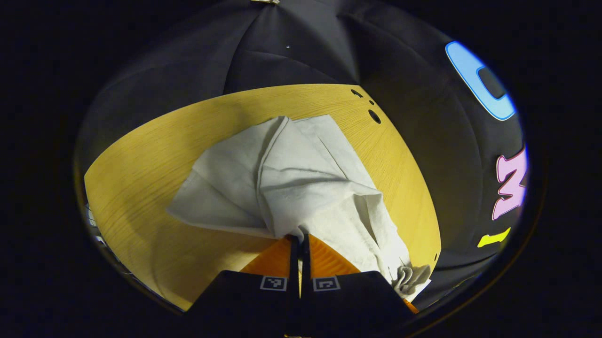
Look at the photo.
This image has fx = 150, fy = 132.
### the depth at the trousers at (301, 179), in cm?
17.1cm

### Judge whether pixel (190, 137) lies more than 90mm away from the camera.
yes

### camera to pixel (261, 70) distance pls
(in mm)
376mm

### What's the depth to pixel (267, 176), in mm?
154mm

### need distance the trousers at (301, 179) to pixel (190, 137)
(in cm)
15.1cm

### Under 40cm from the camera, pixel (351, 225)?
yes

